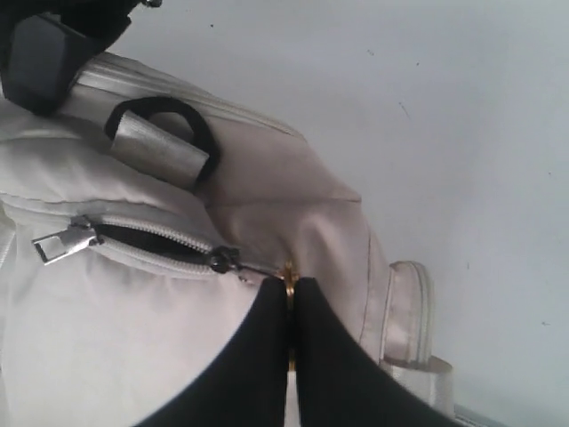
Camera distance of the spot at pixel (449, 93) in cm? Digits only. 39.5
Tell me if the spot at pixel (296, 23) is beyond 26 centimeters from the camera. True or false? true
Identify whichever of the spot at pixel (467, 181) and the spot at pixel (288, 26) lies farther from the camera. spot at pixel (288, 26)
Which is at less depth: the spot at pixel (532, 403) or the spot at pixel (252, 376)? spot at pixel (252, 376)
Depth estimate for the spot at pixel (392, 237), please. Use cm. Digits only. 36.7
If you measured straight from the spot at pixel (449, 93) to the spot at pixel (296, 23) with a ruler, what would you get in cm? Digits only. 16.7
